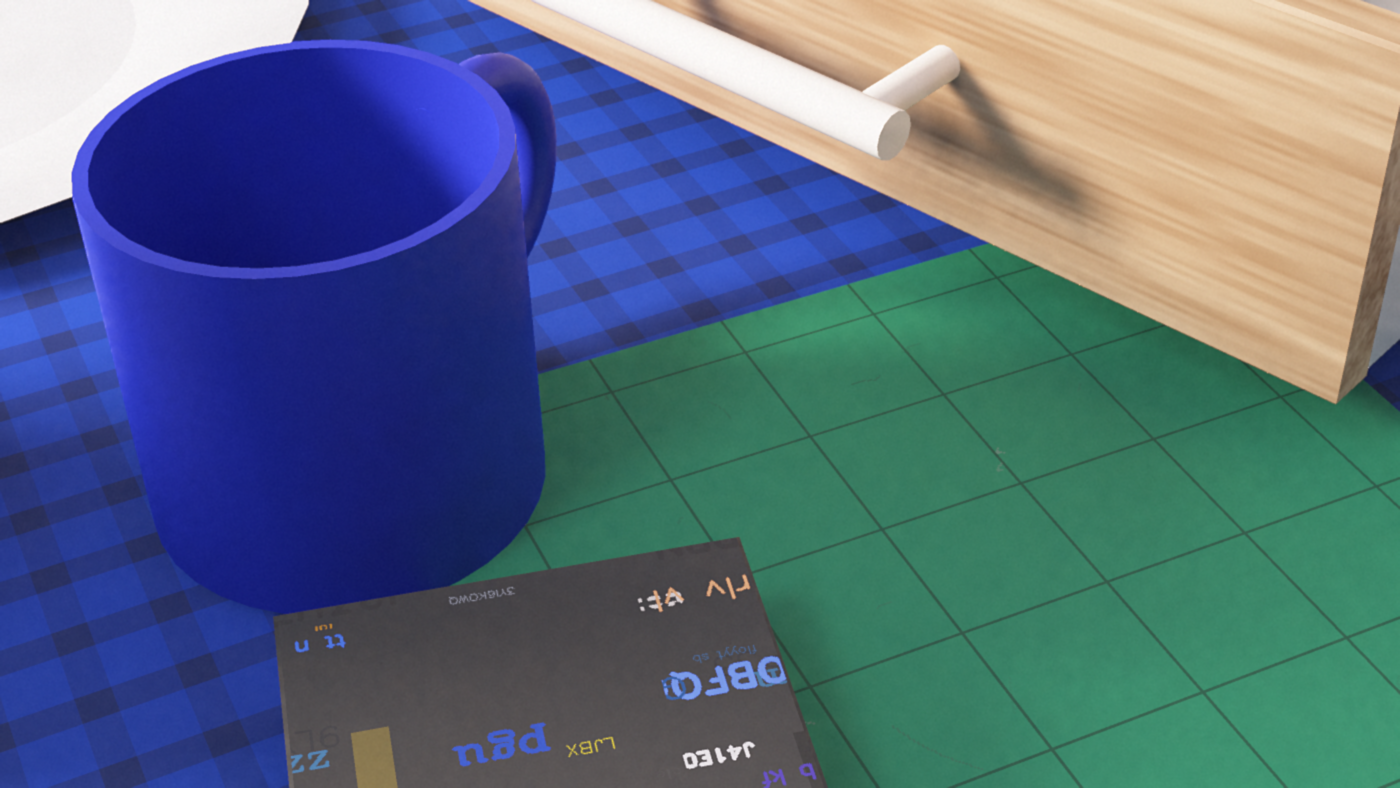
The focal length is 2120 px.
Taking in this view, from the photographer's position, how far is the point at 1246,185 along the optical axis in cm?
41.3

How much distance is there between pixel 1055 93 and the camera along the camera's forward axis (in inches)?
17.16

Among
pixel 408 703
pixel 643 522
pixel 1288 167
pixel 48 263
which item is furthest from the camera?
pixel 48 263

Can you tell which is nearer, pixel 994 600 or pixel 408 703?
pixel 408 703

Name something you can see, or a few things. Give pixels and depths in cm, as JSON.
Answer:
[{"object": "mug", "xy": [340, 363], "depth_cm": 37.5}]

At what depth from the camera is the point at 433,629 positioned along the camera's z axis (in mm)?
373

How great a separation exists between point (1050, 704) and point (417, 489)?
124 millimetres

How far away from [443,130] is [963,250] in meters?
0.140

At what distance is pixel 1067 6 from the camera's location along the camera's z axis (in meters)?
0.423

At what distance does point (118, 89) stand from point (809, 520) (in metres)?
0.241

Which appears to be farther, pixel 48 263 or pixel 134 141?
pixel 48 263

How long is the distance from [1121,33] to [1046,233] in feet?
0.180

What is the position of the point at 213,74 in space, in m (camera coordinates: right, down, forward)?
(-0.096, -0.063, 0.418)

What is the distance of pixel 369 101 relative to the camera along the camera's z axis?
16.89 inches

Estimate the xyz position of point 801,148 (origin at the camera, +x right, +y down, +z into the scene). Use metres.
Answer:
(0.024, -0.058, 0.499)

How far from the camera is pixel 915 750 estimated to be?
382 mm

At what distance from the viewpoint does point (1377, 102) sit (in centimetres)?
38.4

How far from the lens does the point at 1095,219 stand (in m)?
0.445
